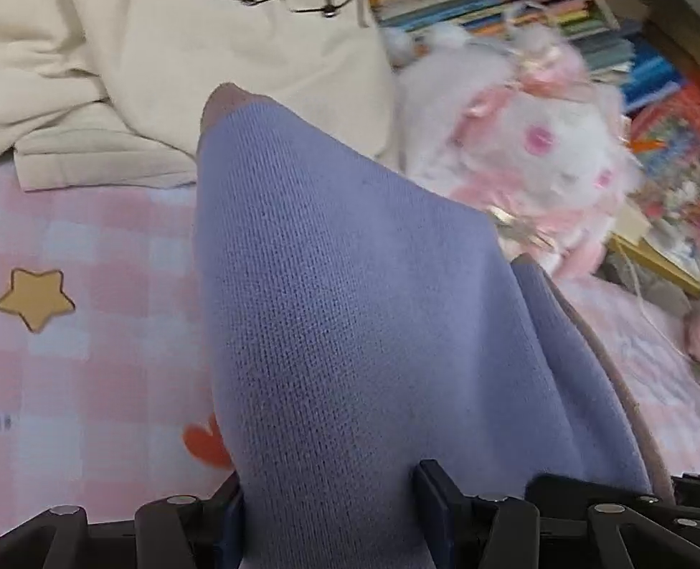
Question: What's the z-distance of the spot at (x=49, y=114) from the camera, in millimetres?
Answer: Around 248mm

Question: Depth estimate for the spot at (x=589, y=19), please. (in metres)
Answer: Around 0.420m

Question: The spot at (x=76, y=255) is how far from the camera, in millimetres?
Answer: Around 233mm

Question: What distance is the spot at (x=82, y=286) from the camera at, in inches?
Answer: Around 8.9in

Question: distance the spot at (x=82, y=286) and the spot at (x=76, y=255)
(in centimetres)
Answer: Around 1.9cm

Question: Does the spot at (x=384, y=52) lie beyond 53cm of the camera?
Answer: No

